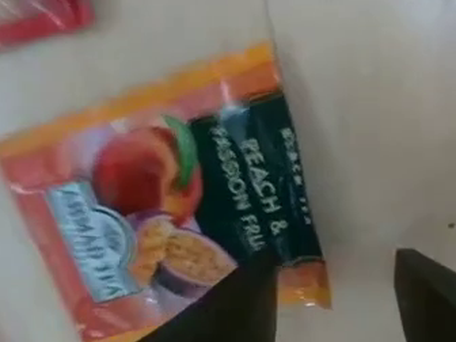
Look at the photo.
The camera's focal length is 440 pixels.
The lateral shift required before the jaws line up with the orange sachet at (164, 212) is 1.8 inches to the left.
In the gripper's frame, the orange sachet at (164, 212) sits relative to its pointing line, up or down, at 0.3 inches up.
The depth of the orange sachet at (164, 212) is 4.6 inches.
